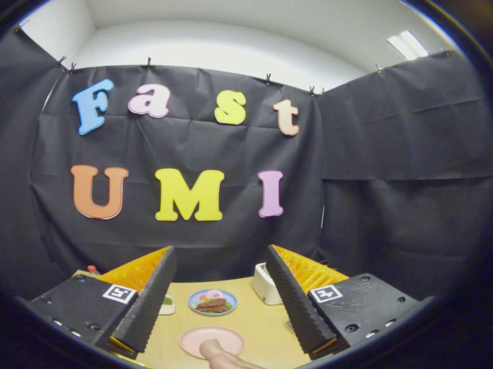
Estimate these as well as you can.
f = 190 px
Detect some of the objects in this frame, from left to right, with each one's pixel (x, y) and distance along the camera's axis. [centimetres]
blue foam letter: [93, 98], 75.5 cm
pink foam letter: [152, 99], 85.4 cm
yellow foam letter: [174, 189], 87.2 cm
yellow foam letter: [230, 110], 98.0 cm
white container: [262, 283], 62.6 cm
pink foam letter: [270, 179], 102.9 cm

